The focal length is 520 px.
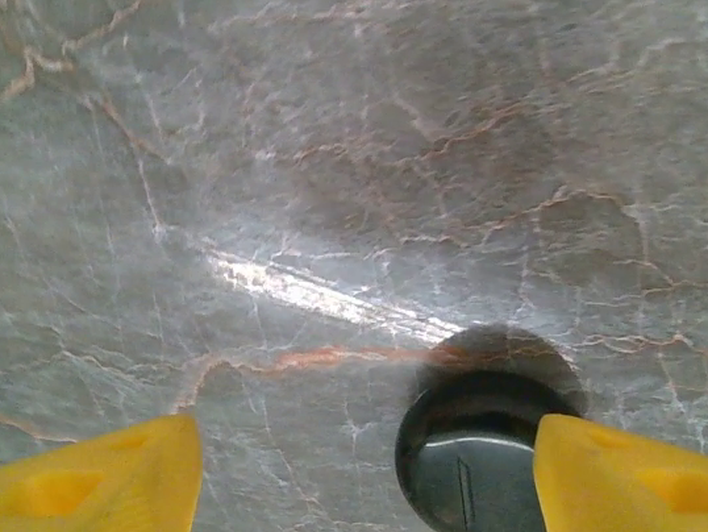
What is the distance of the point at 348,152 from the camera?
0.394 ft

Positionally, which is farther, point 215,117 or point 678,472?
point 215,117

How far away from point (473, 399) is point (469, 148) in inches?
2.32

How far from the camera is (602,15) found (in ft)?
0.32

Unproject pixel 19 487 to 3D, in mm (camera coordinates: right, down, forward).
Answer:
(-44, 29, 70)

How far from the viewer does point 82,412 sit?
0.18 meters

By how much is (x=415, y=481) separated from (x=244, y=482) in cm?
7.0

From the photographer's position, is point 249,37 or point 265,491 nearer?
point 249,37

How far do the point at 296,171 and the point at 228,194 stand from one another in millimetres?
20

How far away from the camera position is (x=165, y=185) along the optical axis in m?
0.14

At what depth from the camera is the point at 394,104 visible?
11.3cm

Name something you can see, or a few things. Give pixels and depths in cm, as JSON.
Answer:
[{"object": "round glossy black charging case", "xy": [471, 466], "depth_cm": 12.1}]

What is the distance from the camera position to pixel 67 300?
6.34 inches

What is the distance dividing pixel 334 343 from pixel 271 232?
35 millimetres

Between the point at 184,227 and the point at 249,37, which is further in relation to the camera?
the point at 184,227

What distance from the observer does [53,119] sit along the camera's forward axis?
13.7 cm

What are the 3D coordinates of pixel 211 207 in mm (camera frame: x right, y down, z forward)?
(-37, -15, 135)

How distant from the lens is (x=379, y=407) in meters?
0.15
